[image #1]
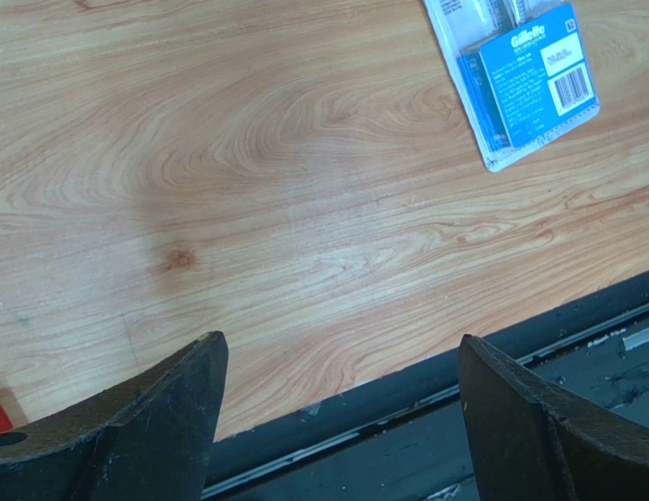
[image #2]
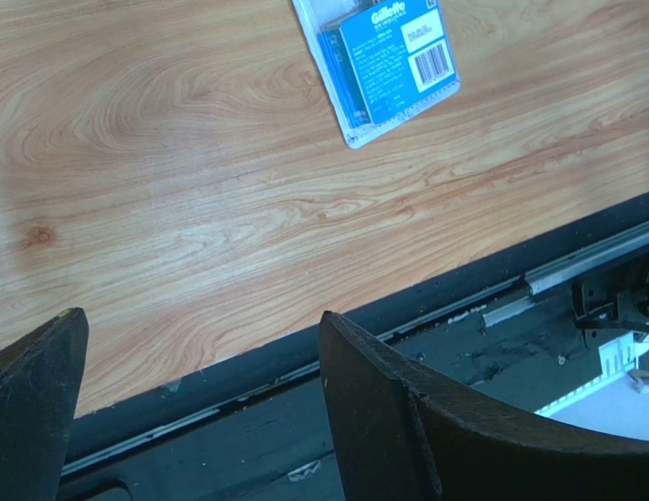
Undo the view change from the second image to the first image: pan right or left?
right
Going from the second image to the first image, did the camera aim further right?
no
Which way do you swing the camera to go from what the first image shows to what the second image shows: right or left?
right
